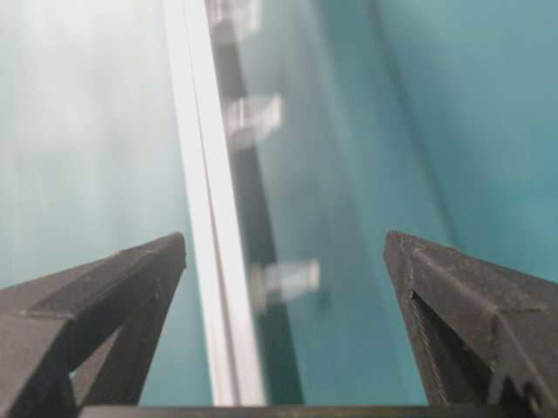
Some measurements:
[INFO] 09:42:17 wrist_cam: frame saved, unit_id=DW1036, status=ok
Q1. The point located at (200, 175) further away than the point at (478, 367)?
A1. yes

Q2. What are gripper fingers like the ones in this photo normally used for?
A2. Grasping and holding objects

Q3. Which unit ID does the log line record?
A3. DW1036

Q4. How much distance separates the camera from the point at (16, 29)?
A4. about 53.4 cm

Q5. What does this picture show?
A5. It shows two dark gripper fingers in front of a blurry blue-green surface with a long white strip running along it.

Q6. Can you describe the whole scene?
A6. The view is mostly filled by out-of-focus blue-green areas, paler on the left and darker on the right, with a white double strip between them. A few pale patches show up to the right of the strip. Two dark, textured gripper fingers reach in from the lower left and lower right corners.

